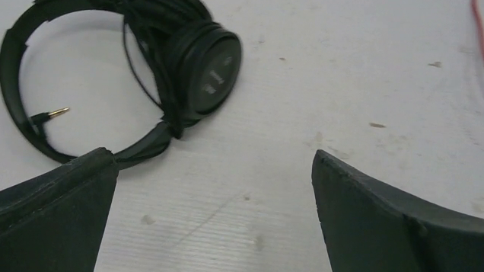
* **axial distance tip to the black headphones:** 9.0 centimeters
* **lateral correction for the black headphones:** left
